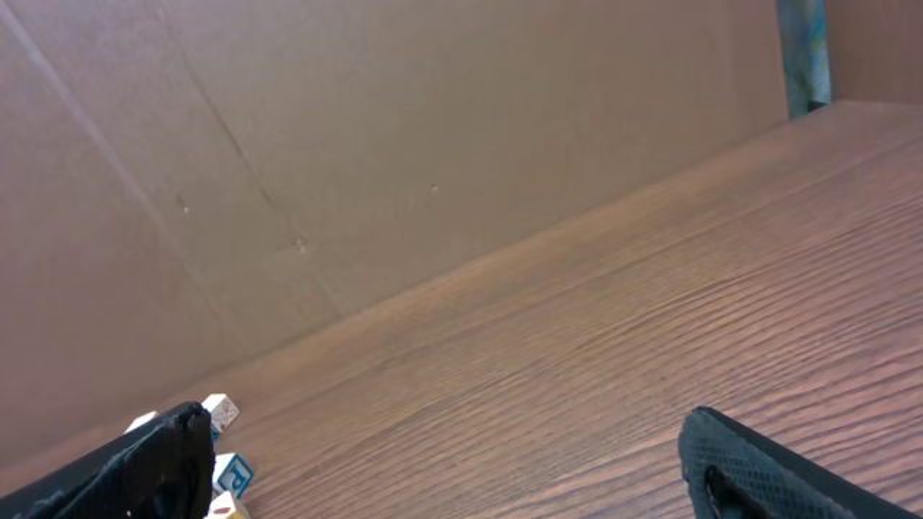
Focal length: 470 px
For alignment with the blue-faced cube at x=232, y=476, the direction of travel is left.
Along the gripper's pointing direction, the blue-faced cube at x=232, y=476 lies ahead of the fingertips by 8 in.
